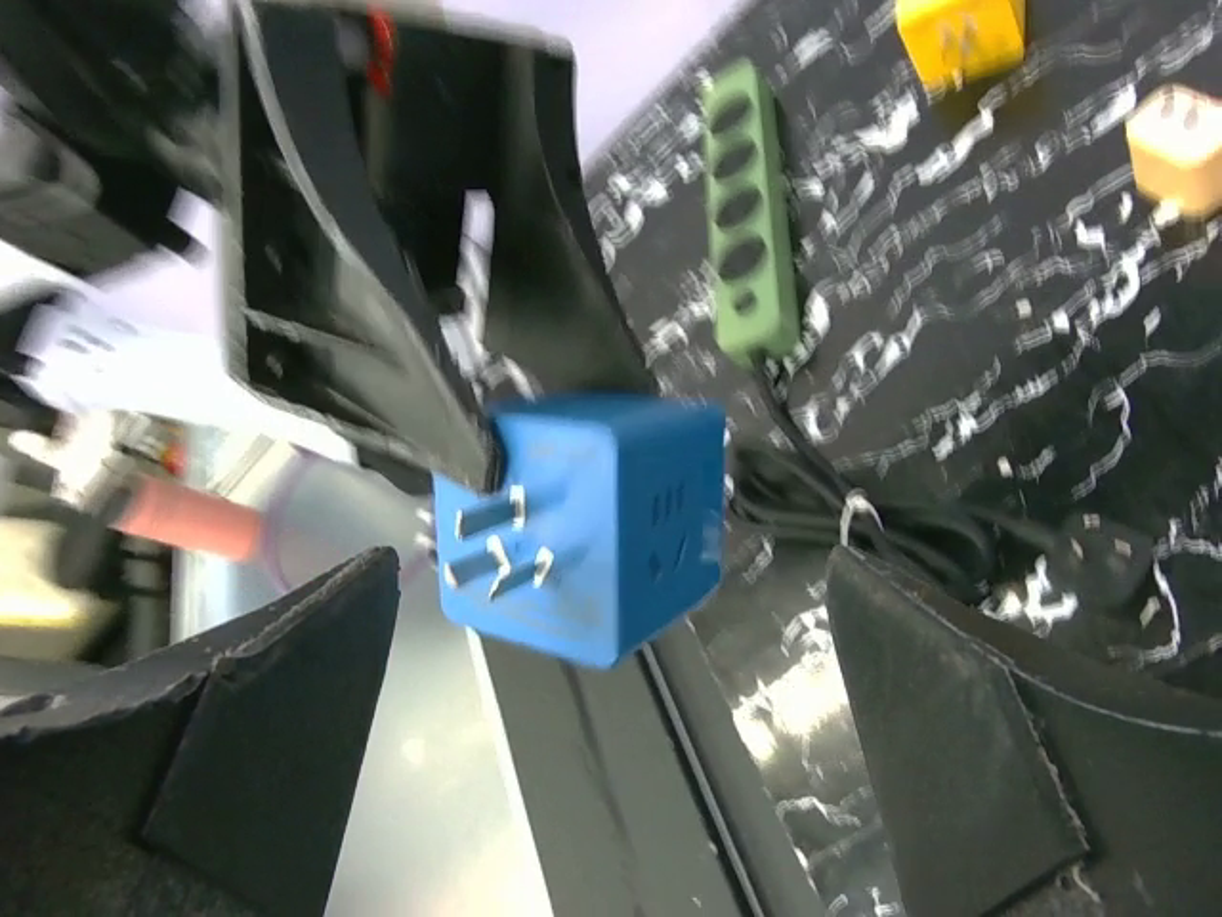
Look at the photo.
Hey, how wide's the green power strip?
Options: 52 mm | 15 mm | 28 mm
52 mm
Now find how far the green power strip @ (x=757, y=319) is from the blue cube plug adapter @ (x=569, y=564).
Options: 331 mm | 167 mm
331 mm
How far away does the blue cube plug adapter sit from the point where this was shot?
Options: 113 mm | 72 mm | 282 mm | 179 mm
179 mm
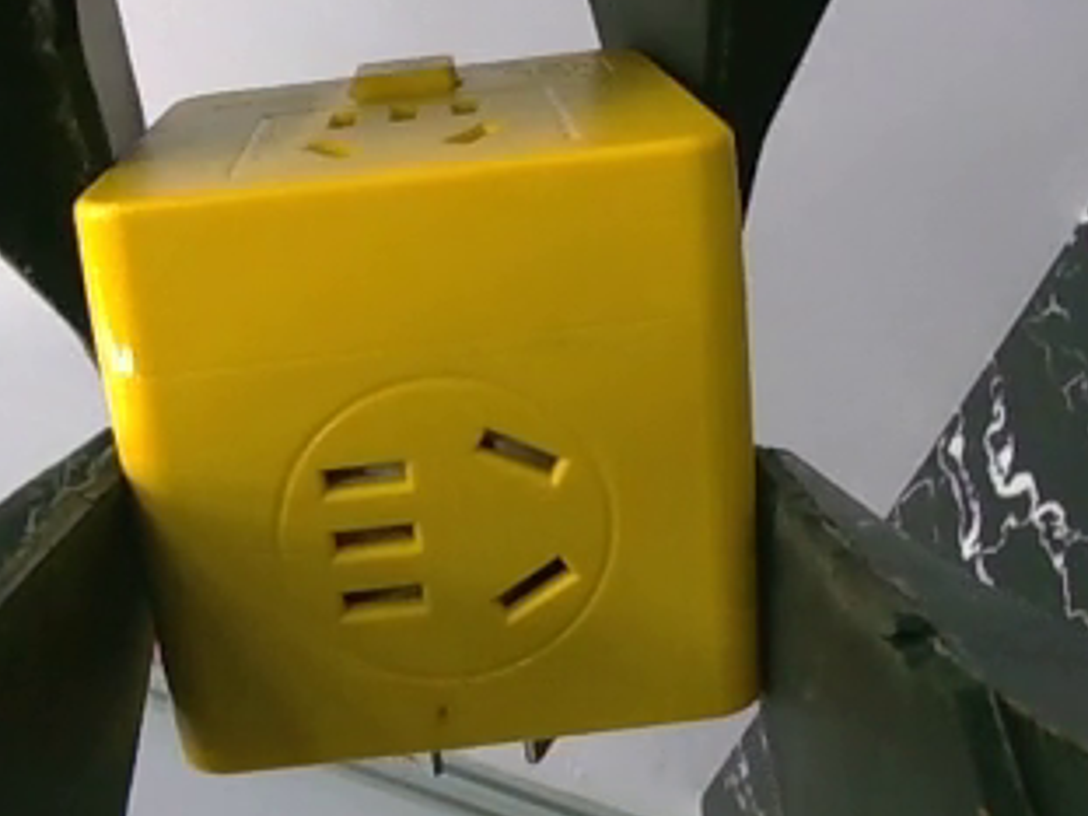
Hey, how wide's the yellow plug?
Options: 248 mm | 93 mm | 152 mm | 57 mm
57 mm
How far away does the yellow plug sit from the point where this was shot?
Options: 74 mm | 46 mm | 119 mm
119 mm
